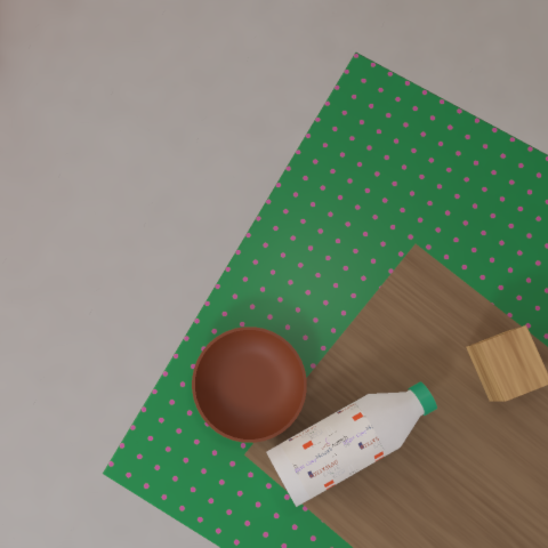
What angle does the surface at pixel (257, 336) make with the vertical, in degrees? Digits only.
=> 38
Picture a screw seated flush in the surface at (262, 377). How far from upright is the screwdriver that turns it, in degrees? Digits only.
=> 0
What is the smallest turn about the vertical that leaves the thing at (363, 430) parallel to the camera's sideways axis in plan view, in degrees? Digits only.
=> 30
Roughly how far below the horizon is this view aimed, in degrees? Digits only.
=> 81
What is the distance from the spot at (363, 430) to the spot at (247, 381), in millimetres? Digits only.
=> 128
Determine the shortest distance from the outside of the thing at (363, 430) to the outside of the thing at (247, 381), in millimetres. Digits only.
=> 8
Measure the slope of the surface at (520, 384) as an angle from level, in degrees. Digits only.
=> 0
